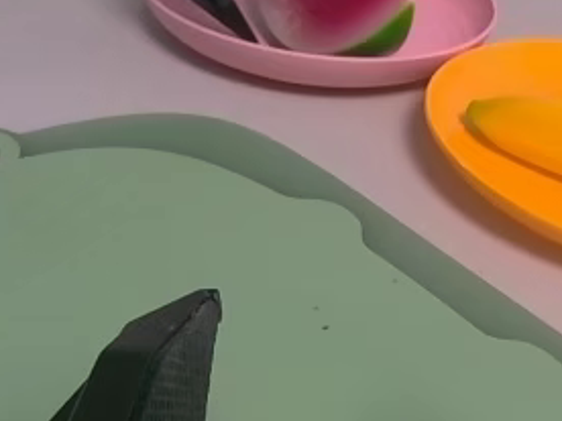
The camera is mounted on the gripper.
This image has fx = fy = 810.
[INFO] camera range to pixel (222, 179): 32 cm
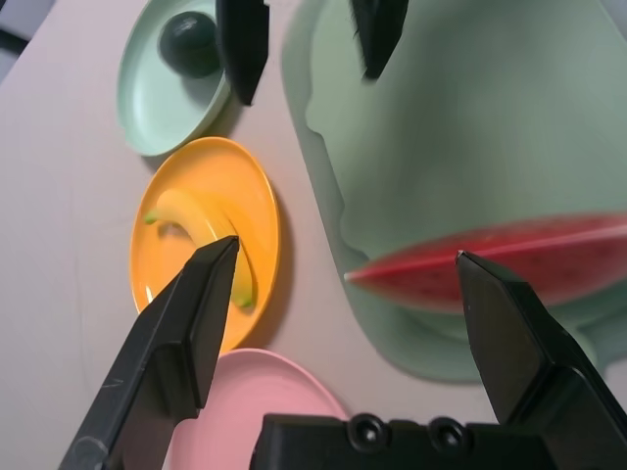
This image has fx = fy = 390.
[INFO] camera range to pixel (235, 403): 32 cm
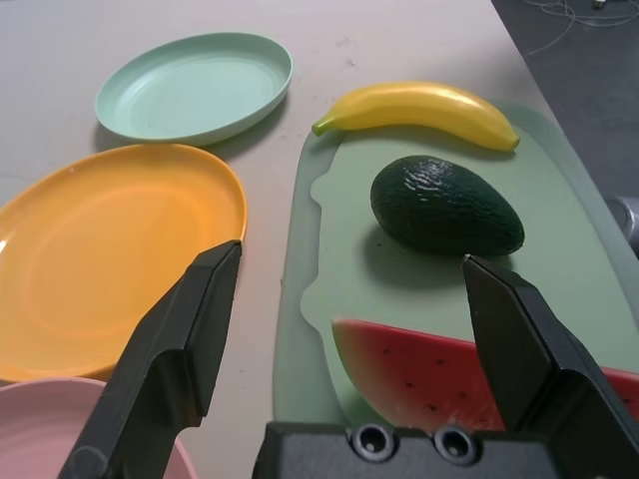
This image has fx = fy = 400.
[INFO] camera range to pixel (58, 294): 27 cm
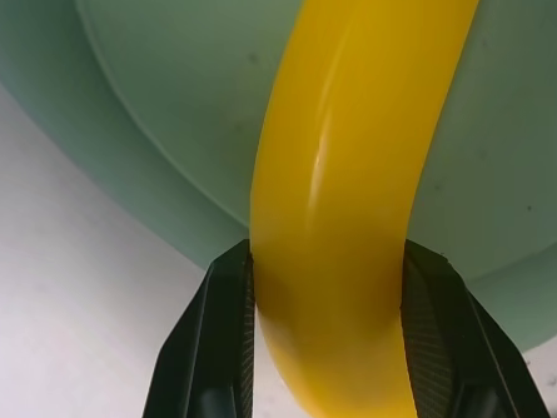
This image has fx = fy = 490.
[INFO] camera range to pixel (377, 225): 11 cm
